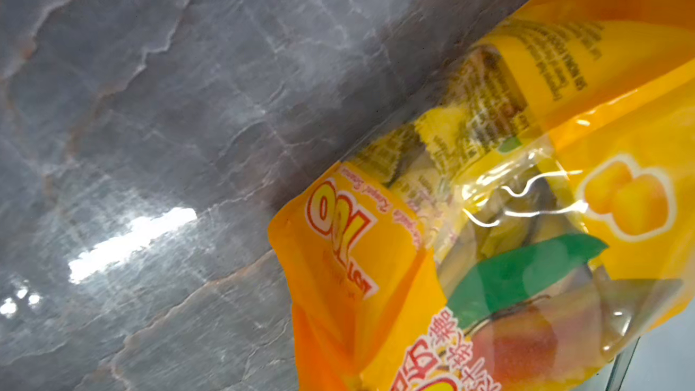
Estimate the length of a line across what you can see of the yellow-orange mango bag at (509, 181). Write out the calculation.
Real size ≈ 10.6 cm
Endpoints: (435, 94), (638, 333)
Size in the image = √((638 − 435)² + (333 − 94)²) = 314 px
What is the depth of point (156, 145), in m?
0.11
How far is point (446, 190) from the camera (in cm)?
10.0
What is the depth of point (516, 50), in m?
0.10
